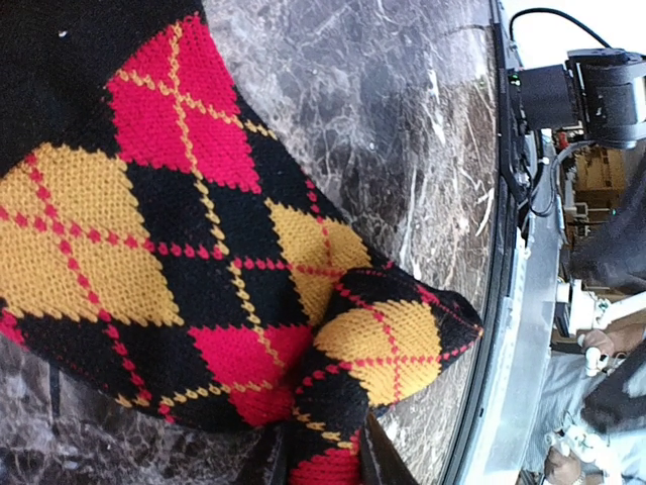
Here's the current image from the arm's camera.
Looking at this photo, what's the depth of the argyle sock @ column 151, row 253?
roughly 6.4 centimetres
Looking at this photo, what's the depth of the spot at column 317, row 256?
roughly 9.5 centimetres
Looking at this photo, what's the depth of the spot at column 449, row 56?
roughly 18.8 centimetres
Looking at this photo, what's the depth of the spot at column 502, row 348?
roughly 25.4 centimetres
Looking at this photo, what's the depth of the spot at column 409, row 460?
roughly 15.6 centimetres
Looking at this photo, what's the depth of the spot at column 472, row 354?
roughly 21.2 centimetres
